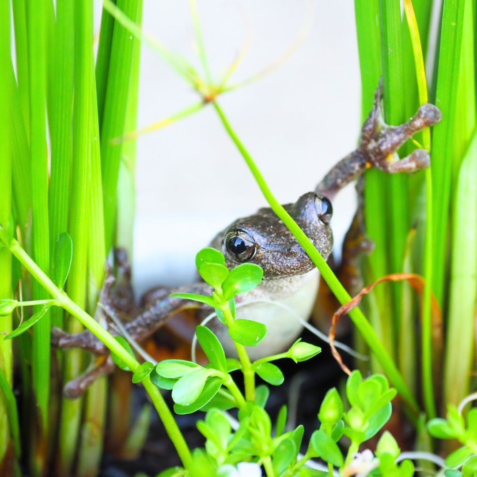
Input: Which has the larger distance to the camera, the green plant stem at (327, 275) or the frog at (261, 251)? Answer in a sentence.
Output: Looking at the green plant stem at (327, 275) and the frog at (261, 251), the one further back is the frog.
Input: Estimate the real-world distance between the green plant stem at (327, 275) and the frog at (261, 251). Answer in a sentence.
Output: Measured in 3D, the distance from the green plant stem at (327, 275) to the frog at (261, 251) is 2.5 cm.
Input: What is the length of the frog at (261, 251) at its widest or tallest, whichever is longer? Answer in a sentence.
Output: Based on the photo, the length of the frog at (261, 251) is estimated at 7.8 cm.
